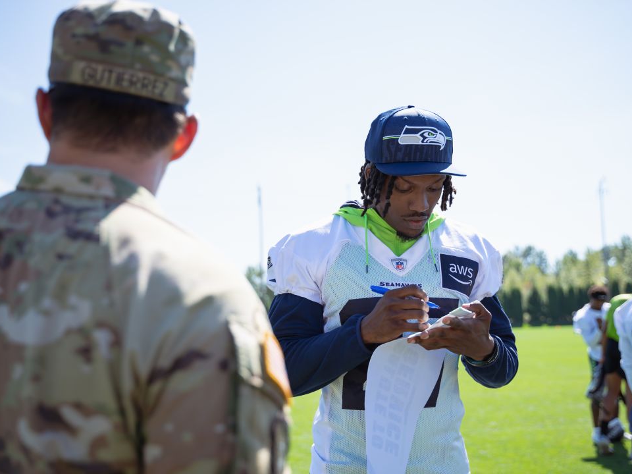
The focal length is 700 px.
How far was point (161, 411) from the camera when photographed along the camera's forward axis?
3.68 ft

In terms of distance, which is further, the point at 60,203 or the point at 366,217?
the point at 366,217

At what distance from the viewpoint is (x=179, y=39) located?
138cm

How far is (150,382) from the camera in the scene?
3.72ft

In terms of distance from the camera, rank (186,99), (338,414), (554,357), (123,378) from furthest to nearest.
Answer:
(554,357), (338,414), (186,99), (123,378)

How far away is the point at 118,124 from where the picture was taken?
1301mm

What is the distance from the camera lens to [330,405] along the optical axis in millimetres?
2496

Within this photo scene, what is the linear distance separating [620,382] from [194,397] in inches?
318

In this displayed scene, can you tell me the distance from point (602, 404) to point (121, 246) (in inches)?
326

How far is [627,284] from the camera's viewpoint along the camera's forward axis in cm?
4849

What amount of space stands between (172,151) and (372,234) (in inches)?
52.9

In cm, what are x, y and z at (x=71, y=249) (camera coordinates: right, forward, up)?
(-42, 121, -2)

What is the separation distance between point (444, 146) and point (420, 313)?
26.0 inches

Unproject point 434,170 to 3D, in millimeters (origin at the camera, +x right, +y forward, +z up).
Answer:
(419, 2482, 237)

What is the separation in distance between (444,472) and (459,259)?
0.76 meters

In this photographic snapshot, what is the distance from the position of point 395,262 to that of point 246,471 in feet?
5.04

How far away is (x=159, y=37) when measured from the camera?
1.34 m

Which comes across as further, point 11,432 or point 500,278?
point 500,278

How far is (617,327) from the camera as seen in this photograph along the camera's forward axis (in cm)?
580

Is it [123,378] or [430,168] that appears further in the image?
[430,168]

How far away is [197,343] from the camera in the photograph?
1132 mm

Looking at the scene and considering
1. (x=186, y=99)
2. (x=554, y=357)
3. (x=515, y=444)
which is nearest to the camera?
(x=186, y=99)

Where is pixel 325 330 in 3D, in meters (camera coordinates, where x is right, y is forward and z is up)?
(0.03, 2.52, -0.34)
